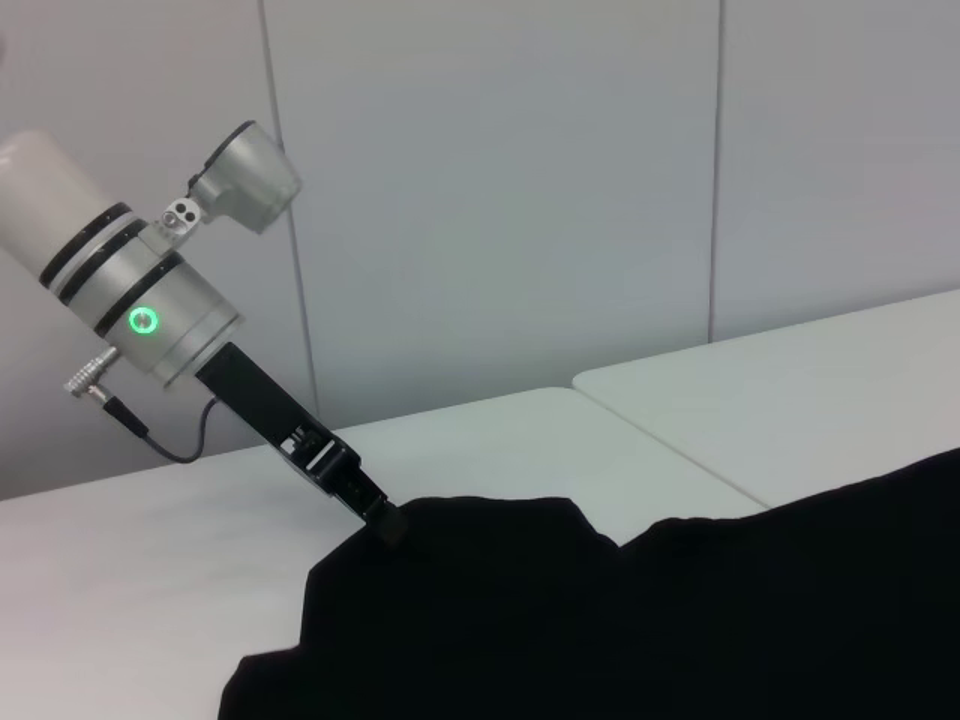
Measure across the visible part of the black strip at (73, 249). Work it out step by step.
Real size ≈ 5.3 cm
Edge pixels: (40, 281), (124, 202)
Size in pixels = √((124 − 40)² + (281 − 202)²) = 115 px
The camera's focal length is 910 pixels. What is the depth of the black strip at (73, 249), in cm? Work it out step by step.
Distance from the camera = focal length × real size / size in pixels = 910 × 5.3 / 115 = 41.9 cm
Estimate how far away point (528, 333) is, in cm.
85.8
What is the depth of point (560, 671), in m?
0.438
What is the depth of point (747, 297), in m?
0.923
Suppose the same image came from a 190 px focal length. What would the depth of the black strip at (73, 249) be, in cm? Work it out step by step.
Distance from the camera = focal length × real size / size in pixels = 190 × 5.3 / 115 = 8.8 cm
